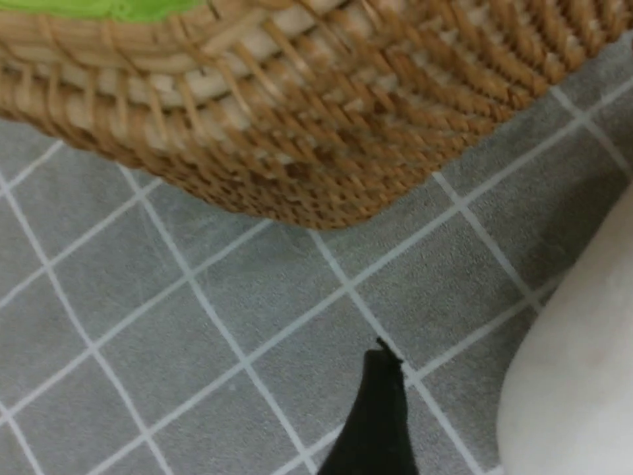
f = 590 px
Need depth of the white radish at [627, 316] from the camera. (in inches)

About 5.5in.

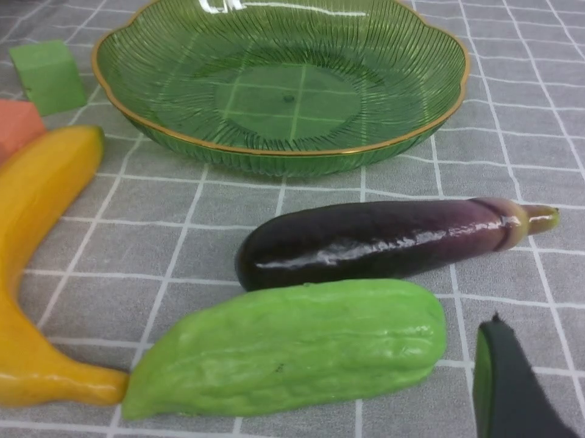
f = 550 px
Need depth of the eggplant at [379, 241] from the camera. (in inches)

About 9.9in.

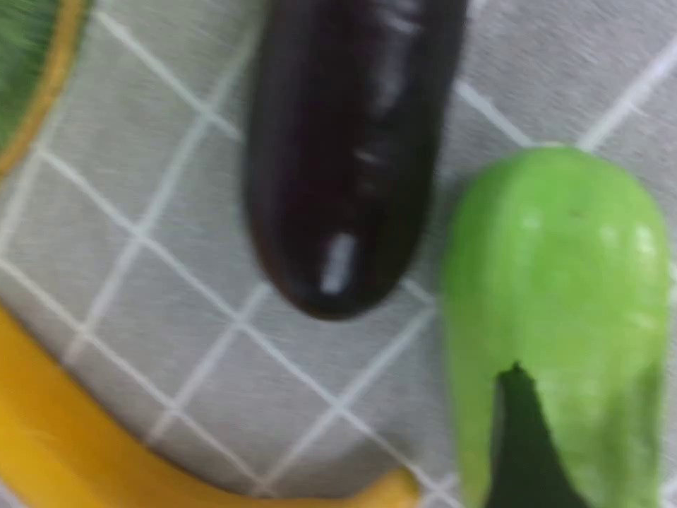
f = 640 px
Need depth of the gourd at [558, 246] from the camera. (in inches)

About 4.8in.

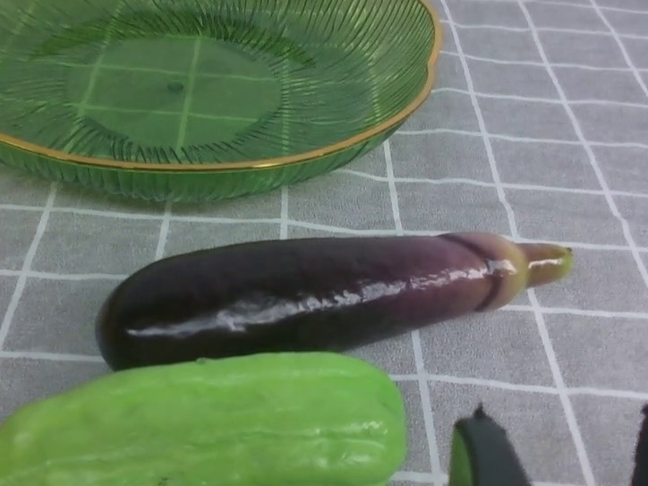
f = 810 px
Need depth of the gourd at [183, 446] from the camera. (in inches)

About 7.7in.

